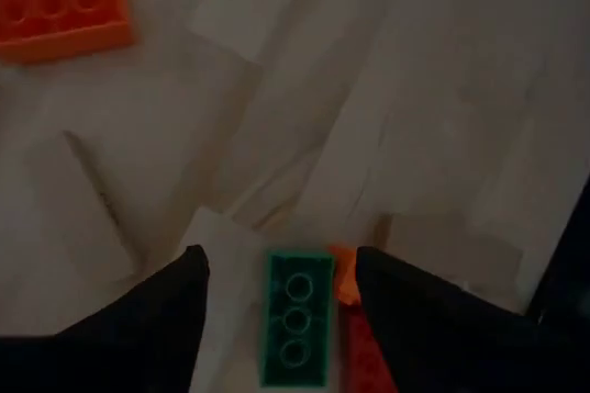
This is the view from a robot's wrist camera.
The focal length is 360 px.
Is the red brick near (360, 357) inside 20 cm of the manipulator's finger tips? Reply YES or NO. YES
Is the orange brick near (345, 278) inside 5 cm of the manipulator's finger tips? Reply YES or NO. NO
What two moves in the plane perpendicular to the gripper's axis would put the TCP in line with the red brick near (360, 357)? 4.2 cm to the right, 7.5 cm down
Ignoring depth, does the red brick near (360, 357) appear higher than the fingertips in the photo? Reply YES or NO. NO
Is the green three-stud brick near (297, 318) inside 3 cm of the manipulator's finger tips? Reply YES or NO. NO
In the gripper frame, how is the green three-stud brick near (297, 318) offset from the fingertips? 1.1 cm to the right, 5.8 cm down, 4.6 cm forward
